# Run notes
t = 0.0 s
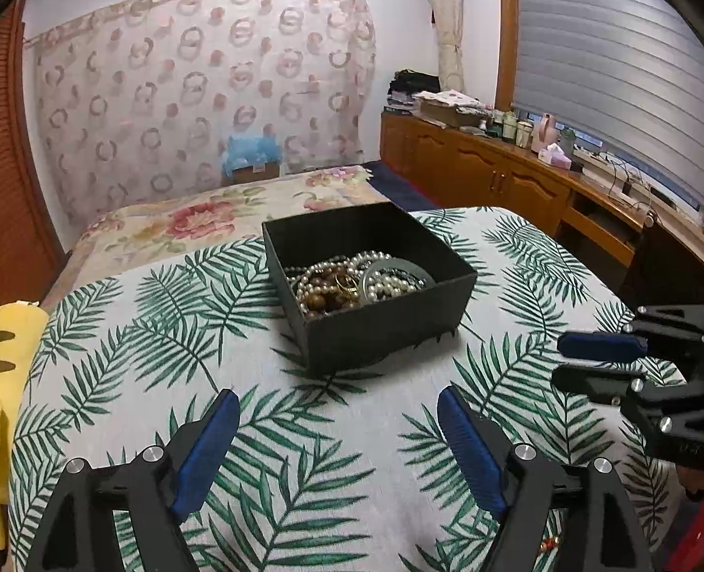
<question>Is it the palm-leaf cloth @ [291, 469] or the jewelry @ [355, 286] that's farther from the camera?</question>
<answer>the jewelry</answer>
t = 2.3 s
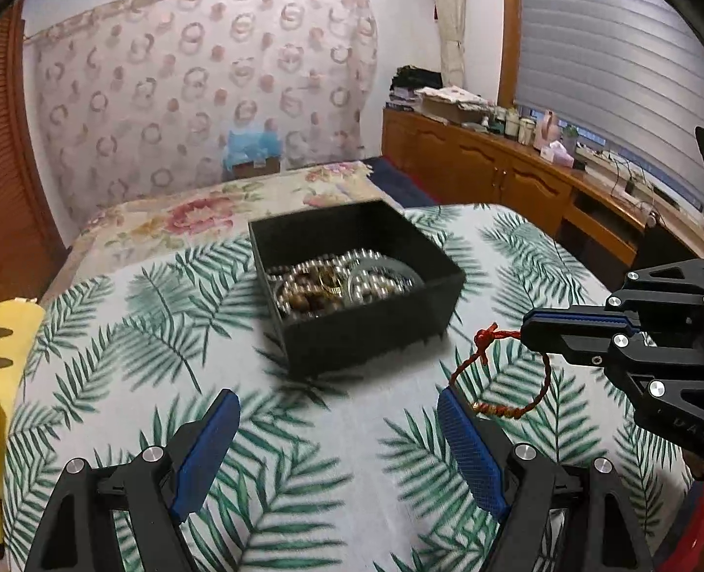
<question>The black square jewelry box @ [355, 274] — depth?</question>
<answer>approximately 24.1 cm</answer>
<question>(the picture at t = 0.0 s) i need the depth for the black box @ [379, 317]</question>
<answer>approximately 18.2 cm</answer>
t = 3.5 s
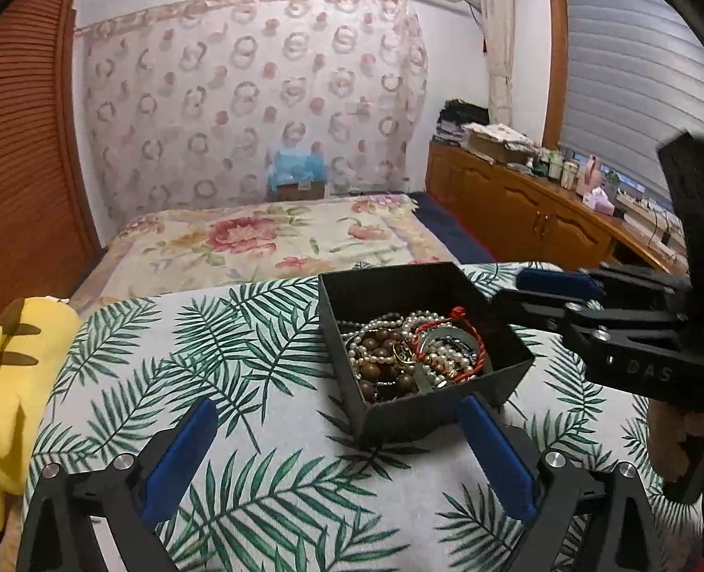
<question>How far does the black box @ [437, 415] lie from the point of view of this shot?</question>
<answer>approximately 17.7 cm</answer>
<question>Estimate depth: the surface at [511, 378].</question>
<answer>approximately 17.9 cm</answer>
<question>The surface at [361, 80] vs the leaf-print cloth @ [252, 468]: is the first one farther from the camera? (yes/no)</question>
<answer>yes</answer>
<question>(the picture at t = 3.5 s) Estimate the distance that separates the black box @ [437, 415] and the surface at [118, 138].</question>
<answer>approximately 222.5 cm</answer>
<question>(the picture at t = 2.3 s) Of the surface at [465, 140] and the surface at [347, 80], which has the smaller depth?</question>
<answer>the surface at [465, 140]</answer>
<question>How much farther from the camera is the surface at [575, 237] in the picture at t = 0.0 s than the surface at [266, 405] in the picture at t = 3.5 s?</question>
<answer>96.3 cm</answer>
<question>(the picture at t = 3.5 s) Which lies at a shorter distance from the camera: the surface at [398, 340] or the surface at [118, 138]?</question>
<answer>the surface at [398, 340]</answer>
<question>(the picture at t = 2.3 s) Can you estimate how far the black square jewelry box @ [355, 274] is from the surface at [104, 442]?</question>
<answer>approximately 23.4 cm</answer>
